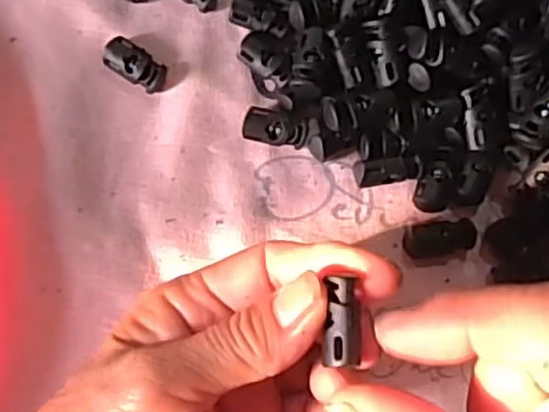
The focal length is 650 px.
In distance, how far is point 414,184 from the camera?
0.296 m

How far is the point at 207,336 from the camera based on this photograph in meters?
0.198

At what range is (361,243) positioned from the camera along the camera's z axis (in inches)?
11.45

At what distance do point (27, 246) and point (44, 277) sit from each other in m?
0.014

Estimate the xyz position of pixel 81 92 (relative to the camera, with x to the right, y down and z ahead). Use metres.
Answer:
(-0.084, -0.048, 0.278)

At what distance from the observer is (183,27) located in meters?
0.297

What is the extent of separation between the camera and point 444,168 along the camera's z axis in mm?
294

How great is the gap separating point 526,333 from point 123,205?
16.8 cm

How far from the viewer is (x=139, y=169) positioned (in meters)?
0.278

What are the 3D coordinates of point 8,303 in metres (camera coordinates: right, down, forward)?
(-0.108, 0.039, 0.249)

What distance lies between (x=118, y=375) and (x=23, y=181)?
0.108 metres

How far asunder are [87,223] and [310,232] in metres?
0.095

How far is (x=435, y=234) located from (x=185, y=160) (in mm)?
109

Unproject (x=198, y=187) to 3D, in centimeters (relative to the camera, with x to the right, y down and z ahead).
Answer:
(-3.3, -0.8, 28.2)

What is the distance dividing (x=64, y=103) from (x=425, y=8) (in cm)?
15.2

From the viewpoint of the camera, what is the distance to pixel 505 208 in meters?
0.301

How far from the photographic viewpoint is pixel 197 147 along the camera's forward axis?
0.933 feet

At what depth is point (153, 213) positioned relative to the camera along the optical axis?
27.4cm
